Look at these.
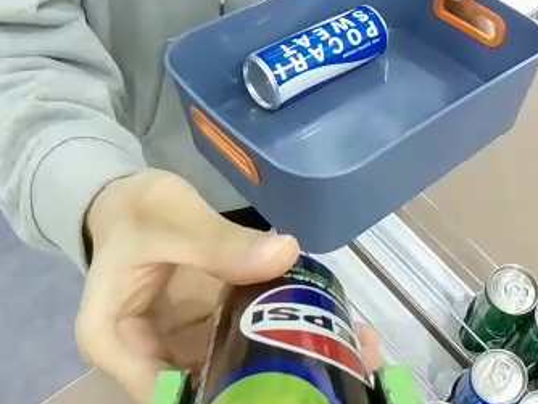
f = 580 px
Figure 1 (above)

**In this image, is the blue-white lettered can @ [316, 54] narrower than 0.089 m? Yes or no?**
yes

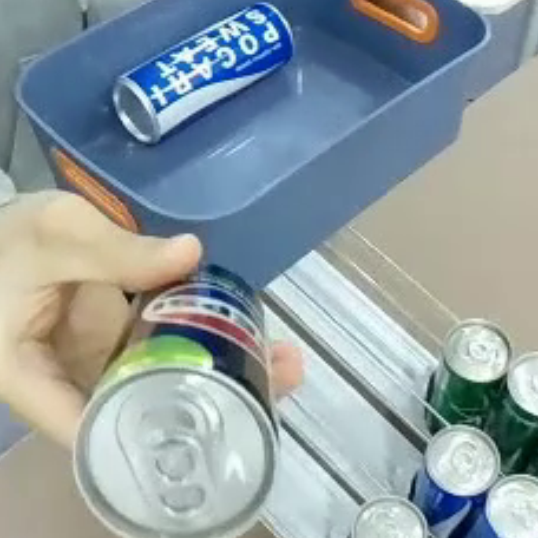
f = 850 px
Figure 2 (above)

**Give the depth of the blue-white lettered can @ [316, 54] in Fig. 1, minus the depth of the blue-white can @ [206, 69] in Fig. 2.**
-0.087 m

